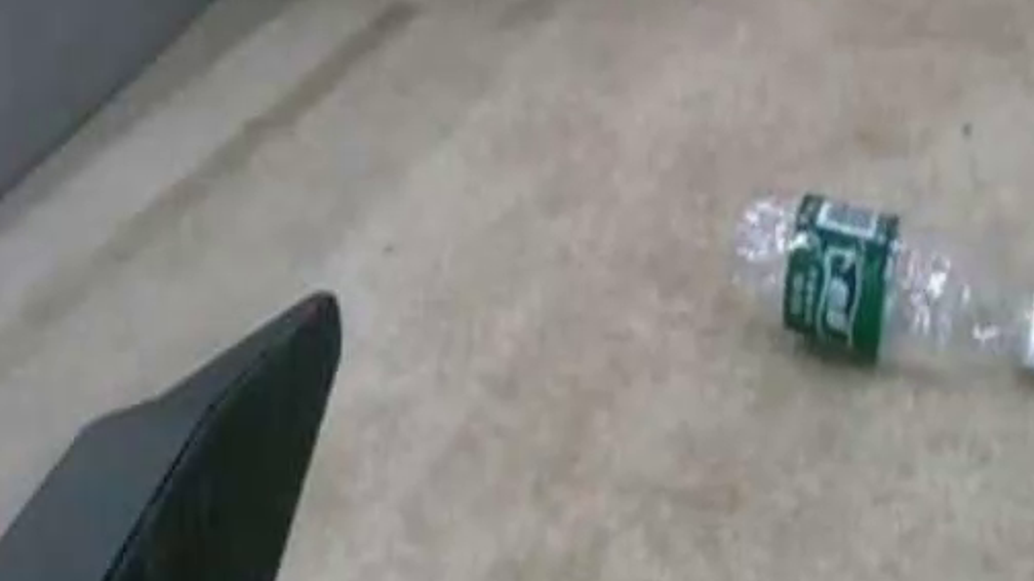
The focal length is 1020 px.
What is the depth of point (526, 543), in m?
0.510
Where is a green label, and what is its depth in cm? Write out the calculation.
Pixel: (840, 259)
Edges: (785, 271), (887, 287)
Apparent size = √((887 - 785)² + (287 - 271)²) = 103 px
Physical size ≈ 5.4 cm
Depth = focal length · physical size / apparent size = 1020 · 5.4 / 103 = 53.5 cm
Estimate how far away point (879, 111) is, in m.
0.749
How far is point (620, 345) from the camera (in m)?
0.607
